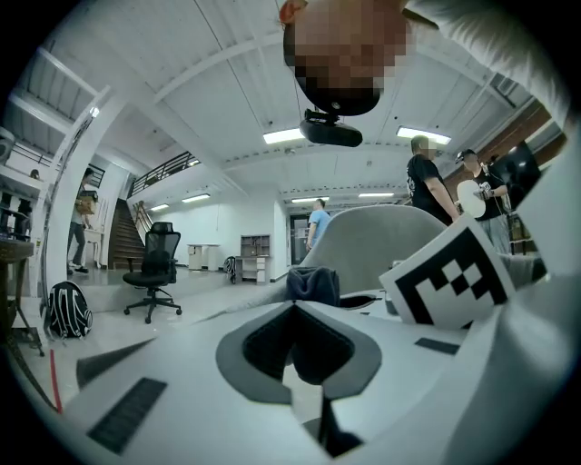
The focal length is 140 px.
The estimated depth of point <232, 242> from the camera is 3.71 metres.
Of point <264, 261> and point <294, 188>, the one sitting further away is point <294, 188>.
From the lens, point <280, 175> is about 3.53 metres away.
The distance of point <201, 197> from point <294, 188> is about 2.94 metres.
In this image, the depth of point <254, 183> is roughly 3.89 metres.
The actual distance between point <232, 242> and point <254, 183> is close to 1.85 metres.
